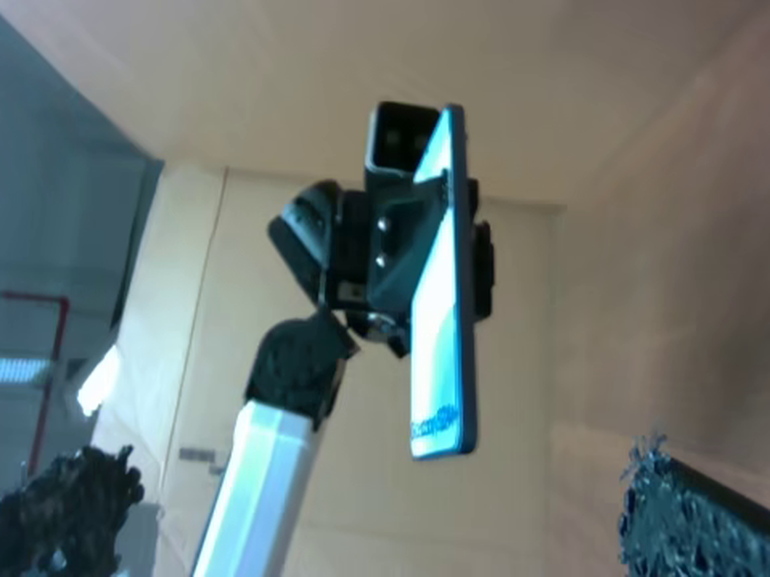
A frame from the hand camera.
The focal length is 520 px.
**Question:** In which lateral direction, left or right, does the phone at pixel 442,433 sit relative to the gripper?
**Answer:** right

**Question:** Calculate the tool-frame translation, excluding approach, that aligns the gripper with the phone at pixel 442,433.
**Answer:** 2.3 centimeters right and 6.7 centimeters down

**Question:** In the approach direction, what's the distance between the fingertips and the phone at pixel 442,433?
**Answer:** 9.1 centimeters

